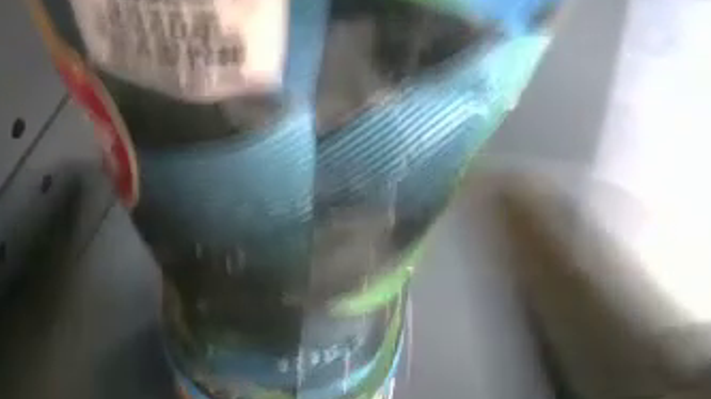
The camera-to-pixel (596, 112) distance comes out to 28.4cm.
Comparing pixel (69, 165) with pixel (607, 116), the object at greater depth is pixel (607, 116).
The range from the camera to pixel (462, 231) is 24.6cm.
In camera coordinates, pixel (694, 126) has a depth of 28.5cm.
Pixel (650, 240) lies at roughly 25.4cm from the camera.
